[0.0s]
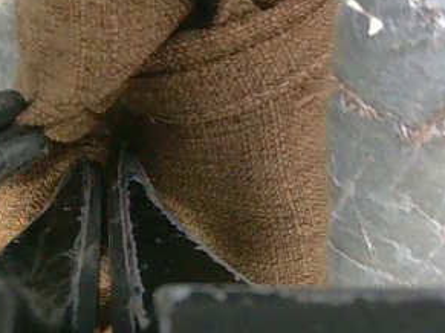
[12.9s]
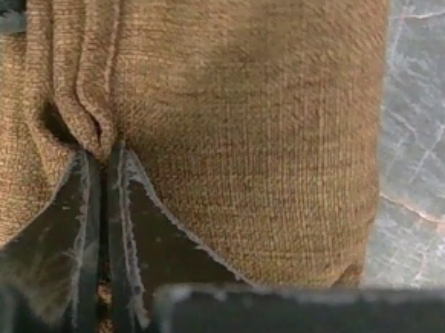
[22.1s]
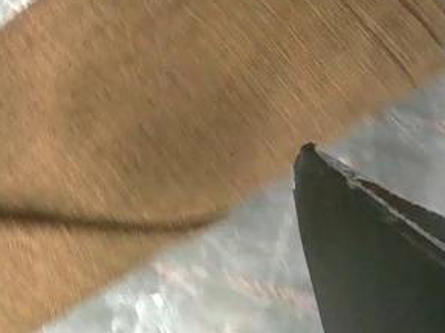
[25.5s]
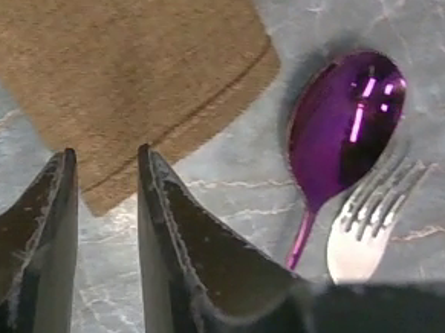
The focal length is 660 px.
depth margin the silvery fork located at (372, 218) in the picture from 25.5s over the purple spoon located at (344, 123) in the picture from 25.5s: 3.7 cm.
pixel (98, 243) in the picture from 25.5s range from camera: 24.0 cm.
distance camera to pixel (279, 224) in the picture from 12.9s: 15.5 cm.
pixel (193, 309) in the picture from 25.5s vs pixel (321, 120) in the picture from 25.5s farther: Pixel (321, 120) in the picture from 25.5s.
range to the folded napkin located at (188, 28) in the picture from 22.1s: 19.6 cm.
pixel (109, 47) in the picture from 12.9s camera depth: 14.4 cm.
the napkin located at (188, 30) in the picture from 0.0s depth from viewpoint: 12.3 cm.
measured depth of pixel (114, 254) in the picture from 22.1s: 21.8 cm.
